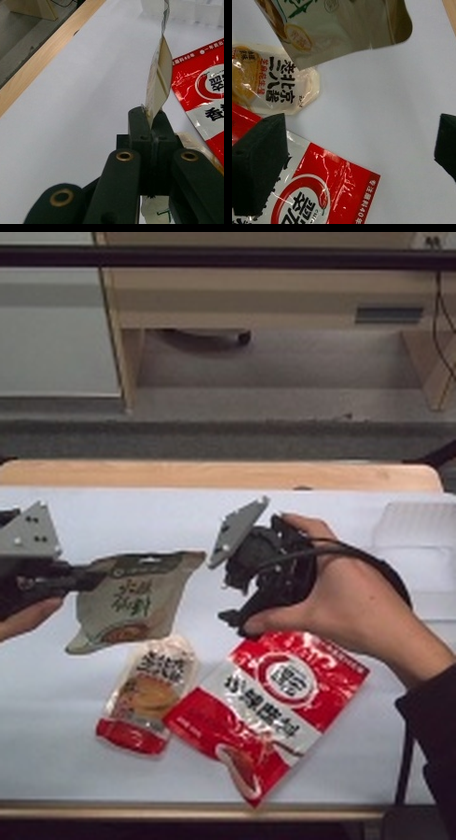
Guess how far point column 222, row 117 is from the lens. Measure in cm. Just the number.
29.3
Guess how far point column 13, row 94 is from the lens. Measure in cm. Just the number.
46.3
Guess how far point column 20, row 195 is from the lens. Measure in cm. Just the number.
31.8
Guess how far point column 33, row 196 is from the lens. Measure in cm. Just the number.
31.2
